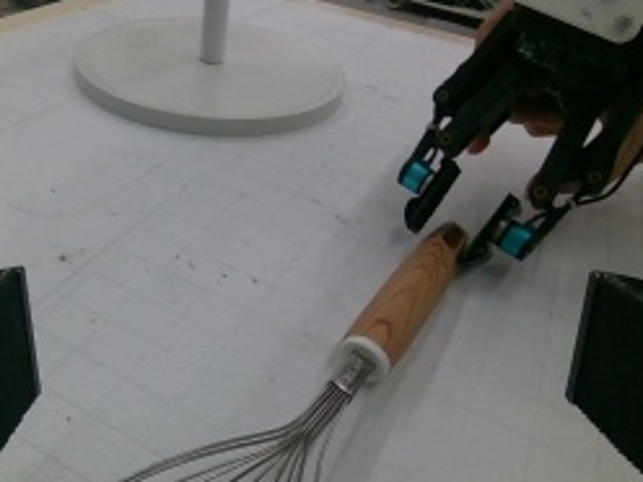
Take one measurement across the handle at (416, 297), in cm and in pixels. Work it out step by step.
Real size ≈ 2.3 cm
Edges: (389, 278), (433, 310)
Apparent size = √((433 - 389)² + (310 - 278)²) = 54 px
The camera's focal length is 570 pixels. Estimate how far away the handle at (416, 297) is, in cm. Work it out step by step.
Depth = focal length · real size / apparent size = 570 · 2.3 / 54 = 24.3 cm
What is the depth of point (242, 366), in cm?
22.4
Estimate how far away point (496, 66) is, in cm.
27.5
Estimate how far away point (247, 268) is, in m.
0.27
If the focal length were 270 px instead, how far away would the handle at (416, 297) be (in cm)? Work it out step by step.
Depth = focal length · real size / apparent size = 270 · 2.3 / 54 = 11.5 cm
